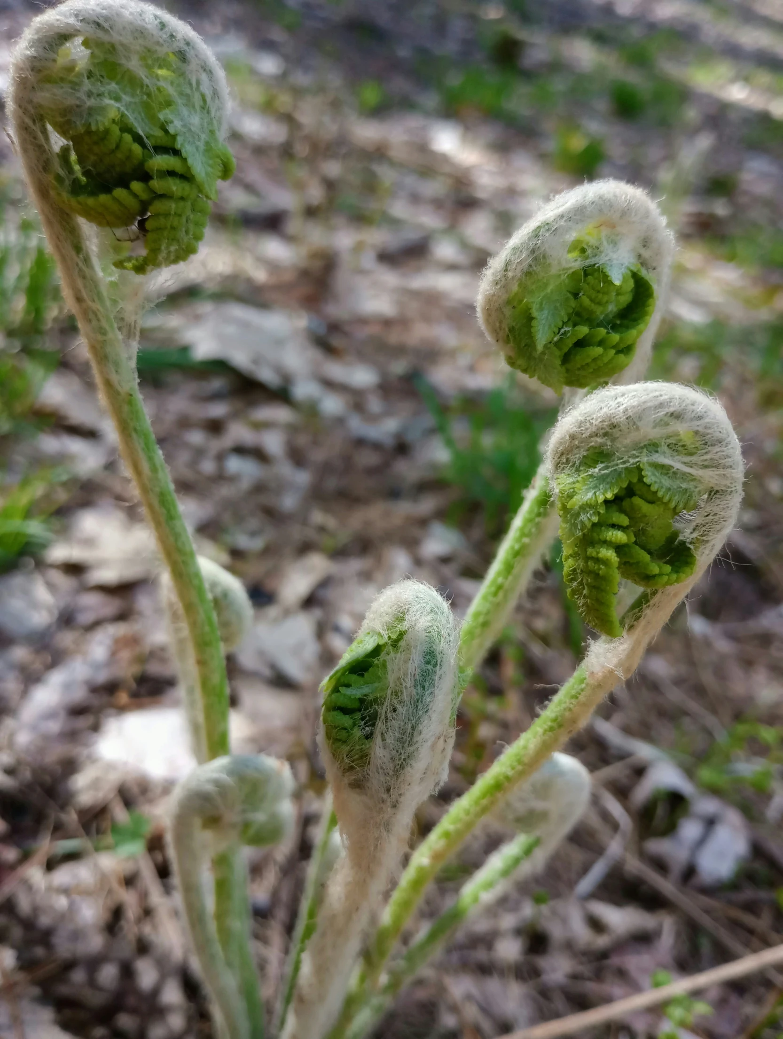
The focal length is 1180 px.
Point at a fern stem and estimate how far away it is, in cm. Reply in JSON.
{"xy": [130, 438], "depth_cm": 20.6}
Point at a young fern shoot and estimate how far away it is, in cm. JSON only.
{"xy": [606, 657], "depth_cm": 19.1}
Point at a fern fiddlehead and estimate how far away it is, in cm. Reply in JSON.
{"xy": [132, 145], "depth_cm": 17.6}
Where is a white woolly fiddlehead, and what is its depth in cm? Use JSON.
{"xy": [640, 492], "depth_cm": 17.5}
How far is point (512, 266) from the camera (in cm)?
20.0
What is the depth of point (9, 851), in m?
0.305
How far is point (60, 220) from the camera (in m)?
0.187
